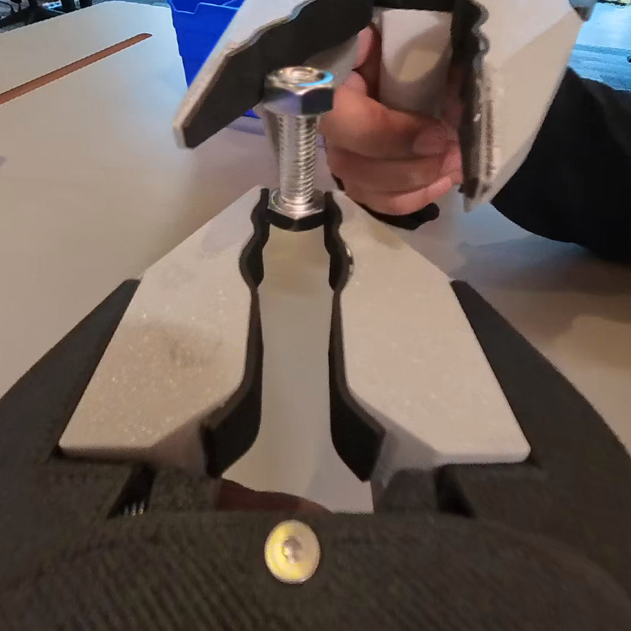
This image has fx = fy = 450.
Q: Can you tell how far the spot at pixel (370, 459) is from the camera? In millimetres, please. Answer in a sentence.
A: Looking through the camera, the spot at pixel (370, 459) is about 78 millimetres away.
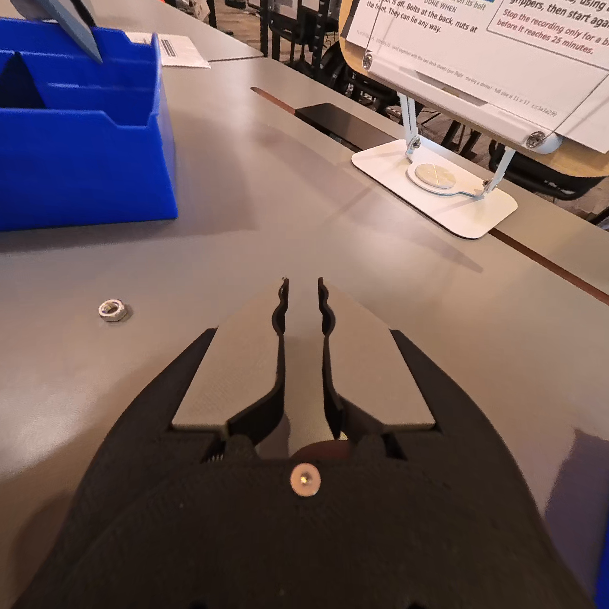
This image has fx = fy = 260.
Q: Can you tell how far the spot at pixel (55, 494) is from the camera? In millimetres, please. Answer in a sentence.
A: Looking through the camera, the spot at pixel (55, 494) is about 142 millimetres away.
